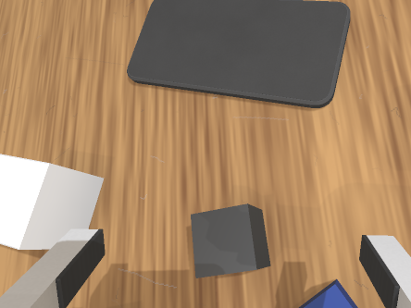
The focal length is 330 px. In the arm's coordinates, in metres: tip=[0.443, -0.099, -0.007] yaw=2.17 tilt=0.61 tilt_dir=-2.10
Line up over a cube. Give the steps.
Cube: pixel (229, 241)
Where the gripper would land if lowered straight down: (280, 244)
Gap right in the image ≈ -0.020 m
Gap up in the image ≈ 0.001 m
Image right, in the arm's axes = (cos(yaw), sin(yaw)) = (cos(2.17), sin(2.17)) = (-0.564, 0.826)
Image up, in the arm's axes = (-sin(yaw), cos(yaw)) = (-0.826, -0.564)
Move = gap right × image right + gap up × image up = -0.020 × (-0.564, 0.826) + 0.001 × (-0.826, -0.564) = (0.010, -0.017) m
Goal = tip + move = (0.443, -0.099) + (0.010, -0.017) = (0.453, -0.116) m
Distance to move = √(0.010² + (-0.017)²) = 0.01972 m
Lined up before the move (within 0.02 m)? 0.01972 < 0.02, so yes
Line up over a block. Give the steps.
Block: pixel (30, 203)
Where the gripper would land if lowered straight down: (280, 244)
Gap right in the image ≈ -0.128 m
Gap up in the image ≈ 0.018 m
Image right, in the arm's axes = (cos(yaw), sin(yaw)) = (cos(2.17), sin(2.17)) = (-0.564, 0.826)
Image up, in the arm's axes = (-sin(yaw), cos(yaw)) = (-0.826, -0.564)
Move = gap right × image right + gap up × image up = -0.128 × (-0.564, 0.826) + 0.018 × (-0.826, -0.564) = (0.057, -0.116) m
Goal = tip + move = (0.443, -0.099) + (0.057, -0.116) = (0.500, -0.215) m
Distance to move = √(0.057² + (-0.116)²) = 0.129 m
Lined up before the move (within 0.02 m)? 0.129 ≥ 0.02, so no
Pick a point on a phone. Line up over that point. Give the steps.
Phone: pixel (243, 47)
Where the gripper would land if lowered straight down: (280, 244)
Gap right in the image ≈ -0.022 m
Gap up in the image ≈ 0.123 m
Image right, in the arm's axes = (cos(yaw), sin(yaw)) = (cos(2.17), sin(2.17)) = (-0.564, 0.826)
Image up, in the arm's axes = (-sin(yaw), cos(yaw)) = (-0.826, -0.564)
Move = gap right × image right + gap up × image up = -0.022 × (-0.564, 0.826) + 0.123 × (-0.826, -0.564) = (-0.089, -0.088) m
Goal = tip + move = (0.443, -0.099) + (-0.089, -0.088) = (0.354, -0.187) m
Distance to move = √((-0.089)² + (-0.088)²) = 0.125 m
Lined up before the move (within 0.02 m)? 0.125 ≥ 0.02, so no
